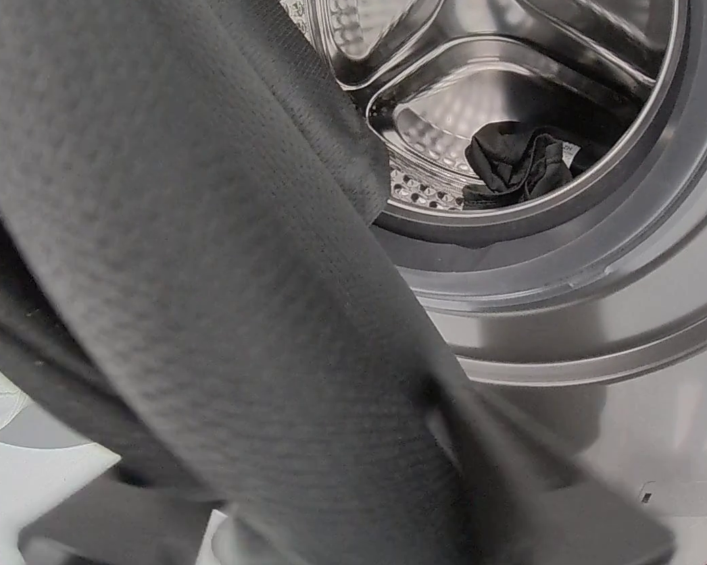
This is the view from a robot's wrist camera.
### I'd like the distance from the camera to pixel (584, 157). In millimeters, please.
246 millimeters

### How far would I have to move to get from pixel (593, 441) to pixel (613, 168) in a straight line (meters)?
0.186 meters

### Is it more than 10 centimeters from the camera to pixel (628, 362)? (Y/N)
Y

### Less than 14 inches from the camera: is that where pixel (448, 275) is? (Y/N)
Y

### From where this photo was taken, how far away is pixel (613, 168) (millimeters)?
163 millimeters

